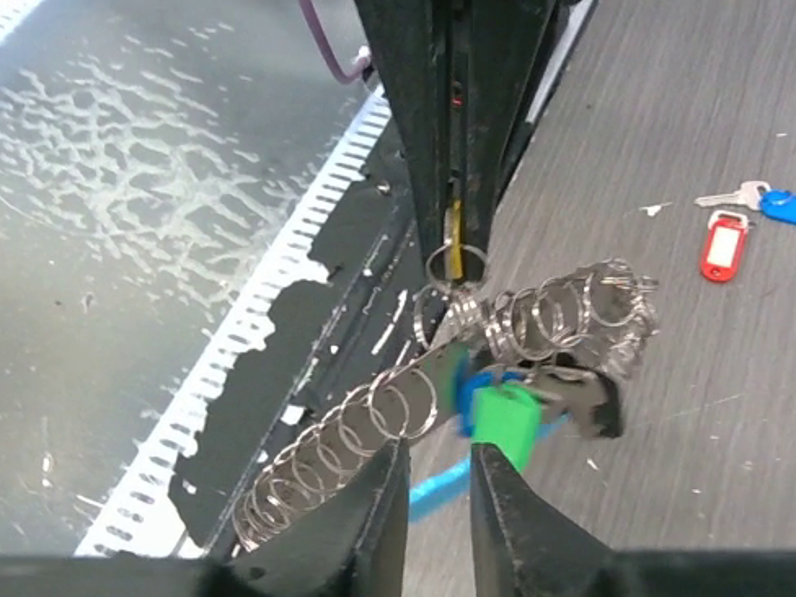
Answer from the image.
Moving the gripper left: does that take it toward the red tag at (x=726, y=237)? no
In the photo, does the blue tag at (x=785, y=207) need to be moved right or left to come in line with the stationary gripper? left
